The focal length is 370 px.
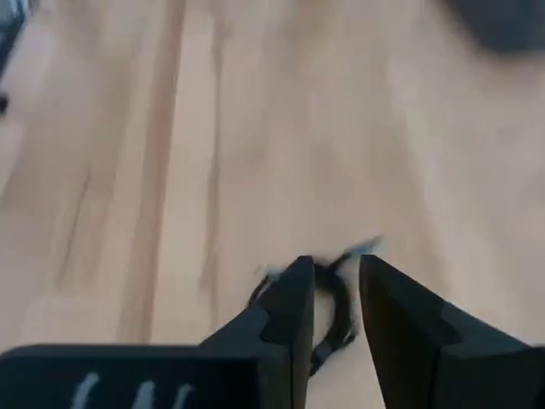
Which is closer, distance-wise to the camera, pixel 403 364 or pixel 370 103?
pixel 403 364

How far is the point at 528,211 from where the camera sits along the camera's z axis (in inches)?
12.51

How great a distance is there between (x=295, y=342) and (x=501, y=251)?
302 millimetres

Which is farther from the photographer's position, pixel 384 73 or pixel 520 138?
pixel 384 73

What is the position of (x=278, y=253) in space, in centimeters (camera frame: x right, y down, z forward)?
(0.6, 4.0, 29.9)

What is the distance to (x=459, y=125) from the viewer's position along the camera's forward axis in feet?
1.215

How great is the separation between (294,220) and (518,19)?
0.330m

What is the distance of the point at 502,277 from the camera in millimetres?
286

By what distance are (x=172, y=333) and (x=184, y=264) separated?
0.173 feet

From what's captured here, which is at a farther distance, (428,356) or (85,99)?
(85,99)

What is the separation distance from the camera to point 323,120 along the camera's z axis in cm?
37.2

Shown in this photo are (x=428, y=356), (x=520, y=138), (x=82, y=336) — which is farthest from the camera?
(x=520, y=138)

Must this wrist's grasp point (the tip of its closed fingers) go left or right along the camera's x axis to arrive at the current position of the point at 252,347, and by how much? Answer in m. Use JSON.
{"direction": "left", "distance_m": 0.021}

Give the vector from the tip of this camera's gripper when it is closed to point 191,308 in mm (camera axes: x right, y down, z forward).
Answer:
(-78, 58, 169)

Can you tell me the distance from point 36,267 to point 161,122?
0.167 meters

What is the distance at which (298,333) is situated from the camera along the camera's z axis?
2.55 inches

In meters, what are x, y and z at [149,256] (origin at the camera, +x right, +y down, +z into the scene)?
(-0.097, 0.041, 0.299)

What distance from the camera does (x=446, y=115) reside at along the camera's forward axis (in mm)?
377

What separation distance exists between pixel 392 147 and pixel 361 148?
0.102 feet

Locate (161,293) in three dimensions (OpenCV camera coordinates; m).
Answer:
(-0.083, 0.067, 0.283)

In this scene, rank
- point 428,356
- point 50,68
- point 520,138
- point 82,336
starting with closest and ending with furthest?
point 428,356 → point 82,336 → point 520,138 → point 50,68

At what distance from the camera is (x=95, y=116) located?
374 mm

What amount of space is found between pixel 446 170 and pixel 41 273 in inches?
14.04

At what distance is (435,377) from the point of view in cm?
5.7

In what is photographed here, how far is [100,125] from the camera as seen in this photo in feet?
1.207

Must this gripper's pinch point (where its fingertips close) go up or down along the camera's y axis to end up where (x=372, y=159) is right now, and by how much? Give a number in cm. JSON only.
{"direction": "up", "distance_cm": 6.2}

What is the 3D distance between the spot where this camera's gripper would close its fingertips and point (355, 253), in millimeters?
196
